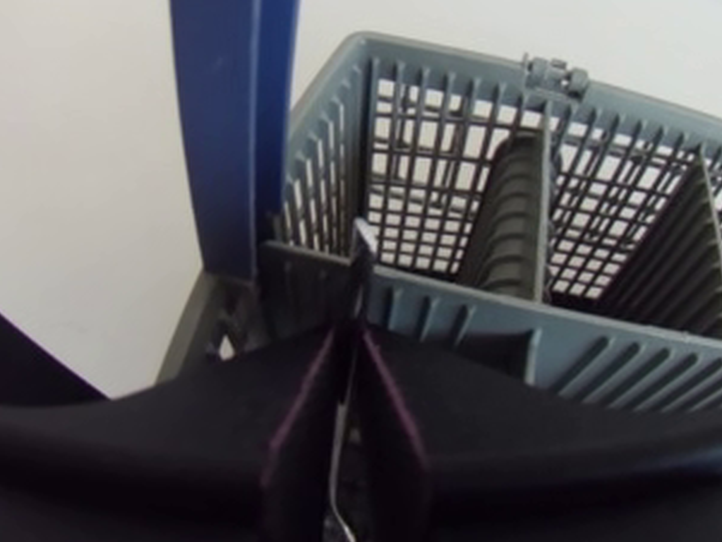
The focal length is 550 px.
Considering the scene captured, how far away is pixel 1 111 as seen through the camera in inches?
11.24

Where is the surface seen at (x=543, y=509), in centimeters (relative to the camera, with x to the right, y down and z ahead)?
(1.8, 2.5, 5.0)

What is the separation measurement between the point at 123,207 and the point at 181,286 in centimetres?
5.8

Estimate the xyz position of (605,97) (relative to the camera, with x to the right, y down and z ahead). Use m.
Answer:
(0.081, -0.055, 0.160)

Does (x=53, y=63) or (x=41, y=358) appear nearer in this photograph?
(x=41, y=358)

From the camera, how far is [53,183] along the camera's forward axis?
0.843 ft

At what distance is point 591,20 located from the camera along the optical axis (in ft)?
1.20

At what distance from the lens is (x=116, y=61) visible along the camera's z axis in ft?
1.03

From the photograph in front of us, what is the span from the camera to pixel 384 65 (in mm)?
164

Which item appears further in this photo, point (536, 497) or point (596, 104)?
point (596, 104)

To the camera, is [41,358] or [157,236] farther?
[157,236]

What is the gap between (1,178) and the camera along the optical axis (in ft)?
0.84

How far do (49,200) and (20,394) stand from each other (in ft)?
0.66

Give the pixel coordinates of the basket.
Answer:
(641, 219)

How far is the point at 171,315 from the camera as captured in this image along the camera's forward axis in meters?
0.22

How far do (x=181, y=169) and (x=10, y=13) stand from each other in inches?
10.55

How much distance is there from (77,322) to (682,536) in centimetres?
23.3

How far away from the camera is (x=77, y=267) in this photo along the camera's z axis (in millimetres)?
232
